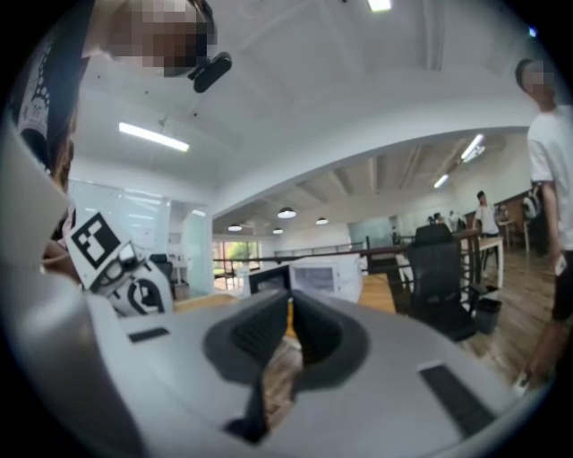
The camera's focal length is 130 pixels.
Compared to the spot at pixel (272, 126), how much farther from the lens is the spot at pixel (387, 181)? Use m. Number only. 1.97
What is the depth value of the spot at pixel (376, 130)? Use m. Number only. 1.32
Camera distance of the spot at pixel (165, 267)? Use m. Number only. 1.80
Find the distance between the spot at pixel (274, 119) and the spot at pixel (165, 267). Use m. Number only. 3.50
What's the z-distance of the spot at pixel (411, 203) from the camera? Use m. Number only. 4.22
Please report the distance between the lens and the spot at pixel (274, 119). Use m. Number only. 2.36
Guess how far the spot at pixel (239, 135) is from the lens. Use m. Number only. 2.65
